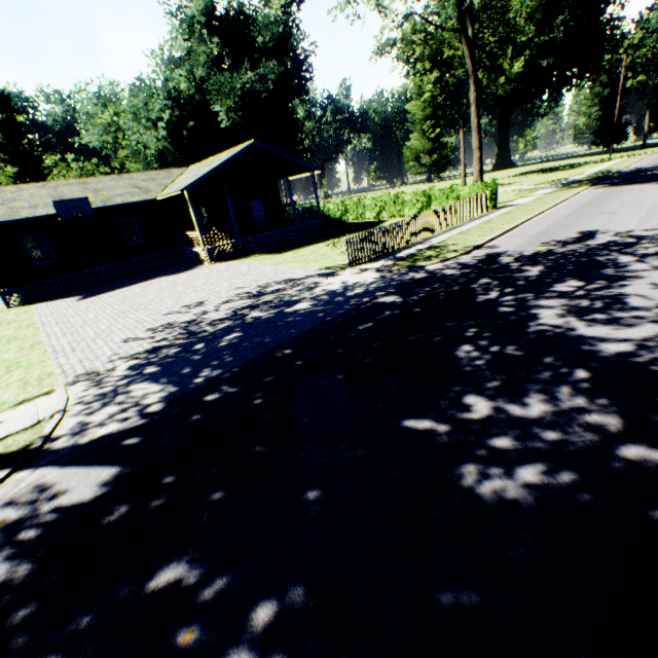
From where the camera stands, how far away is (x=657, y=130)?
67438 mm

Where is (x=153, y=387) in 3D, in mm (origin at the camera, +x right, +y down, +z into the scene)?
(-3753, 1244, 7043)

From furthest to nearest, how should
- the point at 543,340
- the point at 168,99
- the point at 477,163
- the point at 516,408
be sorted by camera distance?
1. the point at 168,99
2. the point at 477,163
3. the point at 543,340
4. the point at 516,408

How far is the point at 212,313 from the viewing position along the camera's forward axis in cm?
1143

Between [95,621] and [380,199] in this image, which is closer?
[95,621]

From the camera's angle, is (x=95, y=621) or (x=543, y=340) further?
(x=543, y=340)

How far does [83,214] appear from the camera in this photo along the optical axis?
18.9 metres

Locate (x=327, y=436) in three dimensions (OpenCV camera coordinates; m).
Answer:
(-0.02, 1.57, 4.80)

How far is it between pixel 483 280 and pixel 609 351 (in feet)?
15.2

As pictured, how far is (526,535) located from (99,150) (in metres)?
99.3

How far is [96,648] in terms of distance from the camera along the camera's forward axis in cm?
286

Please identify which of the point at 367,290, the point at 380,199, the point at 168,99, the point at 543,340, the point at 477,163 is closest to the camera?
the point at 543,340

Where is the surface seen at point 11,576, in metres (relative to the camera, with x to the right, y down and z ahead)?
(-3.48, 2.72, 3.61)

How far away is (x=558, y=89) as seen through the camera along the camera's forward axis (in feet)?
216

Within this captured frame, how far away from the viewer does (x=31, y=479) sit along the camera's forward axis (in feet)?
16.5

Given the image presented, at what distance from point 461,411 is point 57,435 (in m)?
7.02

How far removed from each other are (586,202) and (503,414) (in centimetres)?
2106

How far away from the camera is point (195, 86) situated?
34.7 m

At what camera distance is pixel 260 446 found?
15.9 ft

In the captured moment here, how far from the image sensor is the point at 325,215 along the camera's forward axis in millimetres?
32469

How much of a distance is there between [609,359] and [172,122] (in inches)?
1597

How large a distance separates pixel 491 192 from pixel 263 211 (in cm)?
1773

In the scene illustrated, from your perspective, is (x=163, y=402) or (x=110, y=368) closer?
(x=163, y=402)
